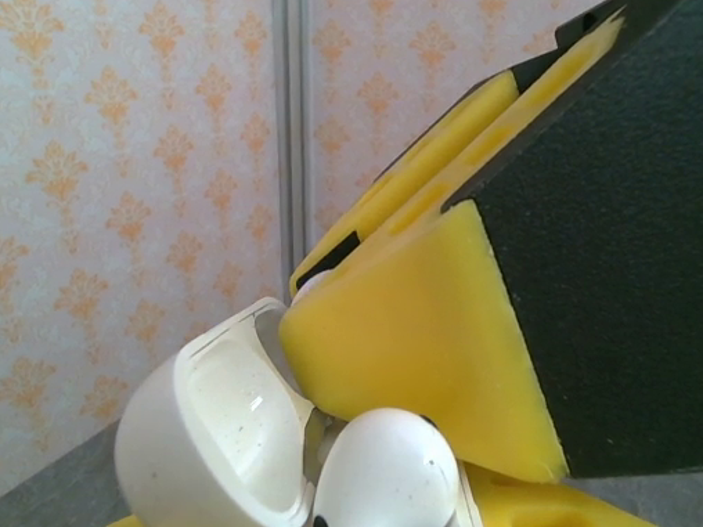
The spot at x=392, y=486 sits 0.059 m from the camera.
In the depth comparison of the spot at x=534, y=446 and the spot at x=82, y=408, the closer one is the spot at x=534, y=446.
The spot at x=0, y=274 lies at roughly 0.484 m from the camera.
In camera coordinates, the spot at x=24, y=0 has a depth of 0.461 m.
